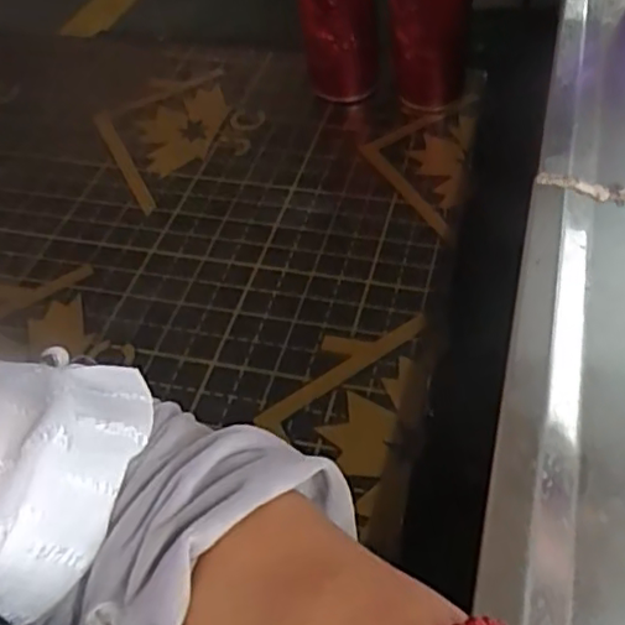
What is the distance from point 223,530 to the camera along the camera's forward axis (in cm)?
27.4

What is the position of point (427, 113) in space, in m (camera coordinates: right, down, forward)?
(0.127, -0.221, 0.756)

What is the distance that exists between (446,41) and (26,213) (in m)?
0.462

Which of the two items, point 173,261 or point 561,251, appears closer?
point 561,251

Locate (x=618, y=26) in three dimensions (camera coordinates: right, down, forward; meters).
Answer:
(0.308, -0.287, 0.654)

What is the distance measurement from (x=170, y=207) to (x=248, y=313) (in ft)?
0.538

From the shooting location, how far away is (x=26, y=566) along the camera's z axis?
0.277 metres

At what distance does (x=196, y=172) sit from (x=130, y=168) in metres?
0.068

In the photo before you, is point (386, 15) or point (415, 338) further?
point (386, 15)

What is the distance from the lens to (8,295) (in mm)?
688

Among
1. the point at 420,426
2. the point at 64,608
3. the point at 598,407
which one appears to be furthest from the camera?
the point at 420,426

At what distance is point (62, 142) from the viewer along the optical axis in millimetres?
797

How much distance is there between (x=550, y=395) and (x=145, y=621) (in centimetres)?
23.2

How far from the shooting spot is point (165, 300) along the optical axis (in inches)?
25.66

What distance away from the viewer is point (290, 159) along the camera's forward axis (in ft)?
2.399

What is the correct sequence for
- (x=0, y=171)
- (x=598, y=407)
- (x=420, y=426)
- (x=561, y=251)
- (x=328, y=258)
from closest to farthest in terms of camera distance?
(x=598, y=407)
(x=561, y=251)
(x=420, y=426)
(x=328, y=258)
(x=0, y=171)

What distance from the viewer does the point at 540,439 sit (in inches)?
14.93

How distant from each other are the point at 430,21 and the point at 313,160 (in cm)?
18.8

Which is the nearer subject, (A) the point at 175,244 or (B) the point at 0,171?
(A) the point at 175,244

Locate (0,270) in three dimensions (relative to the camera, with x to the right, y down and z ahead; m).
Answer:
(-0.288, -0.043, 0.704)

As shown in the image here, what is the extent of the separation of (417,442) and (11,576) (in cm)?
31.5

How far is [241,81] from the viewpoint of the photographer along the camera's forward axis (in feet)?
2.728

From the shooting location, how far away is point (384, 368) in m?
0.572
